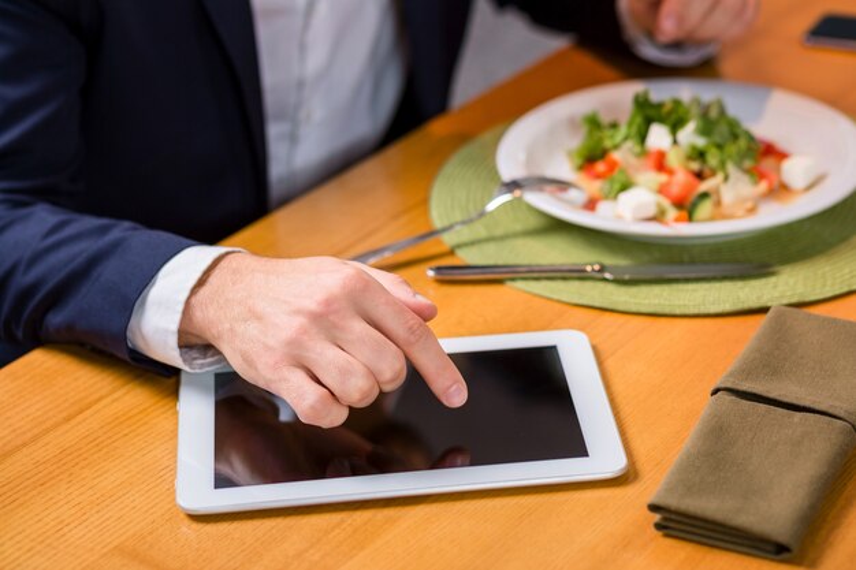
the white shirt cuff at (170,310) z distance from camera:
1.084 metres
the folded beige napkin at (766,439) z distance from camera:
0.982 metres
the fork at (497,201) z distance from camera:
1.251 metres
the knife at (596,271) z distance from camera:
1.173 metres
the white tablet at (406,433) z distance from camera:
1.027 metres
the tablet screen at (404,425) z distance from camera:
1.033 metres
